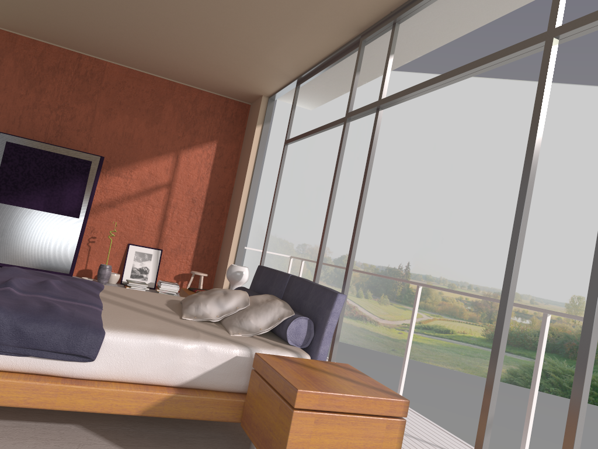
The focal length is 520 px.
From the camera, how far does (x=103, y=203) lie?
6908mm

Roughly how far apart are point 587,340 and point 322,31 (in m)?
3.61

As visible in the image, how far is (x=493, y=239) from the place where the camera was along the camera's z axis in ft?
71.9

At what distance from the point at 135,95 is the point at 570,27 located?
5855 millimetres

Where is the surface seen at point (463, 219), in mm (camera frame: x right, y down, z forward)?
(7123, -214, 22361)

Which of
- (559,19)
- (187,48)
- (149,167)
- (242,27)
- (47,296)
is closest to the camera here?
(559,19)

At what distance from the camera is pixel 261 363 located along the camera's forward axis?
2609 mm

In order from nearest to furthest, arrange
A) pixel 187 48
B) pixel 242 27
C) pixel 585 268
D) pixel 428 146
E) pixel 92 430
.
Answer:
pixel 92 430, pixel 242 27, pixel 187 48, pixel 585 268, pixel 428 146

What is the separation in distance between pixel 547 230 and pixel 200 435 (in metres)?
21.3

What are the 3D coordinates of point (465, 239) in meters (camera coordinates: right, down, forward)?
(7.14, 0.64, 22.25)

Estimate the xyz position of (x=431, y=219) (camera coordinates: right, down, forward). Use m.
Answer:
(5.82, -0.22, 22.78)

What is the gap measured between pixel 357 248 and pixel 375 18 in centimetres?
1964

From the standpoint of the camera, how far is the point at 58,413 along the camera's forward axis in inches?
113

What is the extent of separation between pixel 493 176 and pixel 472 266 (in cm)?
394

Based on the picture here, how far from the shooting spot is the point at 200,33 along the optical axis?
5359 mm

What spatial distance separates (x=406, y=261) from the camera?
75.1 ft

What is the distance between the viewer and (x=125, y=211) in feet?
23.0

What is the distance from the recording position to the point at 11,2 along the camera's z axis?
18.1 ft

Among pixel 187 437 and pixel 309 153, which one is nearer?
pixel 187 437

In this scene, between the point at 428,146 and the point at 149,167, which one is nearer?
the point at 149,167

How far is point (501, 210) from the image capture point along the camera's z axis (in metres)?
22.0

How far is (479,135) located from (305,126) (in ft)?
26.3

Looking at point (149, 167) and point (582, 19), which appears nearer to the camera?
point (582, 19)
